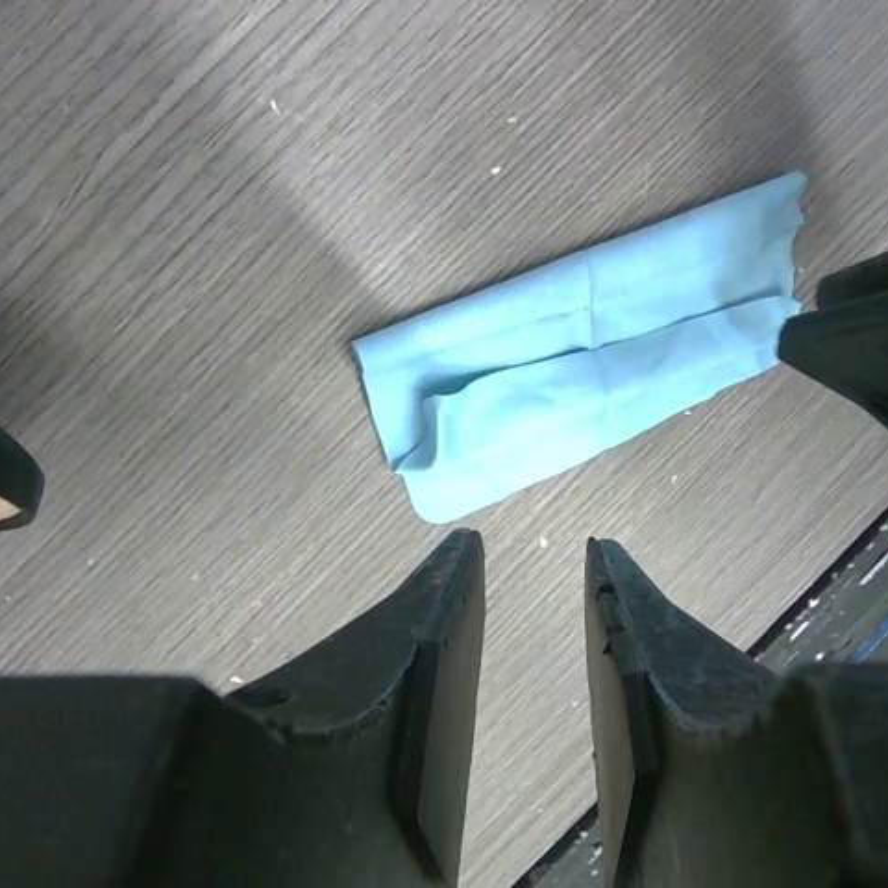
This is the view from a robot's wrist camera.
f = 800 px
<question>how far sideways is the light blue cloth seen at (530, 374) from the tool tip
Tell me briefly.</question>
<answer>Roughly 0.1 centimetres to the left.</answer>
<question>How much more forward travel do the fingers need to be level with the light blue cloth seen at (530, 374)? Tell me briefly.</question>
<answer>Still 7.1 centimetres.</answer>
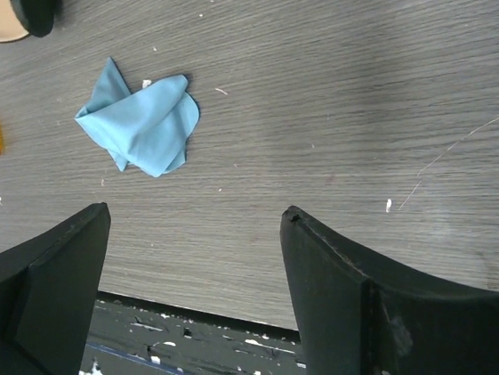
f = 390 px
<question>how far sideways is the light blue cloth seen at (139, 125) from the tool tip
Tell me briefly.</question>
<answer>Roughly 3.7 centimetres to the left.</answer>
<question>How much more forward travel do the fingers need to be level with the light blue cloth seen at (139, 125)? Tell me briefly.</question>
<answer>Still 10.8 centimetres.</answer>
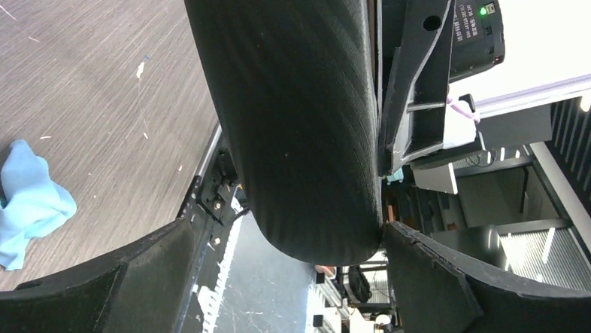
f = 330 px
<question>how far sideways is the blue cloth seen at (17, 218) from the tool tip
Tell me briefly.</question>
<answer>Roughly 19.6 centimetres to the left.</answer>
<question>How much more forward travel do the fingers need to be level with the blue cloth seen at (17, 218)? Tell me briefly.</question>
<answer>Still 4.7 centimetres.</answer>
